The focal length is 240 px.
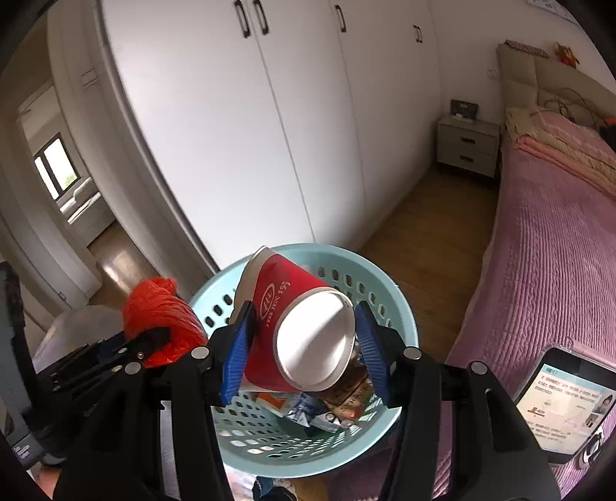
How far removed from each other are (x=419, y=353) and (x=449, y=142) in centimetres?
178.6

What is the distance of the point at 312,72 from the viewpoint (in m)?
0.57

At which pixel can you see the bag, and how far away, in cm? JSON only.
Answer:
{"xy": [162, 312], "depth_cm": 16.2}

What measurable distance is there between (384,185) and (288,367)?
1.16 m

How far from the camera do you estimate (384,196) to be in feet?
3.83

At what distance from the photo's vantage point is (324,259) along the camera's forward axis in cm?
28.9

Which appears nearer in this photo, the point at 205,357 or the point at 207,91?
the point at 205,357

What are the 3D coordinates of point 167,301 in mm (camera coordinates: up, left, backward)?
(-44, 121, -176)

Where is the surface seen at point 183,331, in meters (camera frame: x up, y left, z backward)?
(-0.062, 0.095, -0.157)

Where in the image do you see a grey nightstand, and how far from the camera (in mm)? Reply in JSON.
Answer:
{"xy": [468, 147], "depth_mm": 1250}

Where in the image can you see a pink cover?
(547,251)

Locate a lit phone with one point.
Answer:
(566, 405)

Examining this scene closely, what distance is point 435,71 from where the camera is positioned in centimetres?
117.4

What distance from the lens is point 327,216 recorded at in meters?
0.88

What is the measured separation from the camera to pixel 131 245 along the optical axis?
6.574 ft

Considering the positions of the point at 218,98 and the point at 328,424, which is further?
the point at 218,98

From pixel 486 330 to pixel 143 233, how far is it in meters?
1.23

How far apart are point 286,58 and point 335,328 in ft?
2.23

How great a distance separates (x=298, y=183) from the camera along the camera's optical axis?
2.322ft

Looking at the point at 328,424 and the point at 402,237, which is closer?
the point at 328,424

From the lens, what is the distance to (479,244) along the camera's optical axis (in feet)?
3.32
